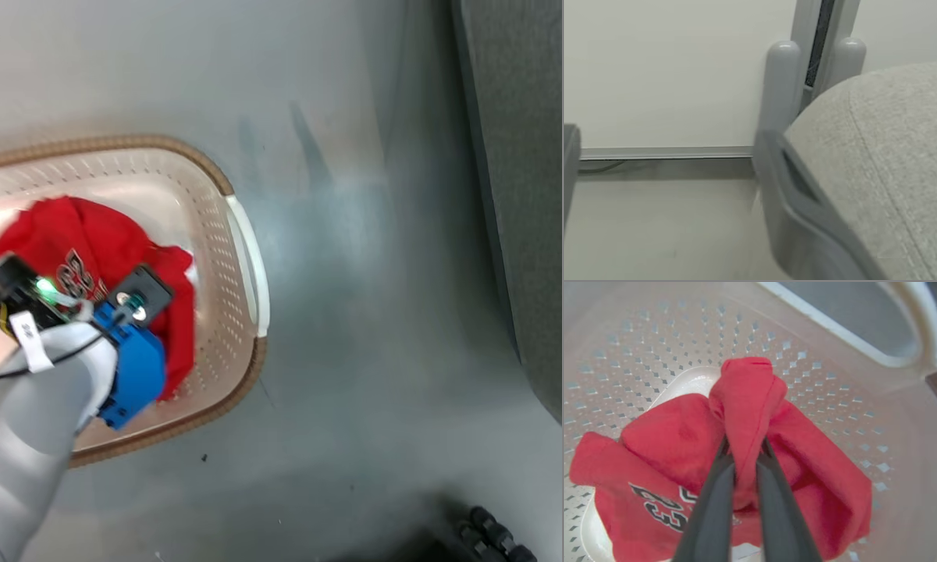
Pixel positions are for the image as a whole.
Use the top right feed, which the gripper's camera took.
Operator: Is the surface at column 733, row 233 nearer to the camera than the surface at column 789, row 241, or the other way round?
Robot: I'd say the surface at column 789, row 241.
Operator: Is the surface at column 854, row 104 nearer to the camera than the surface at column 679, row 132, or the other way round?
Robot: I'd say the surface at column 854, row 104.
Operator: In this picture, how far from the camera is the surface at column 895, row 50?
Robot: About 0.589 m.
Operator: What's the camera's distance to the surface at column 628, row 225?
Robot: About 0.595 m from the camera.
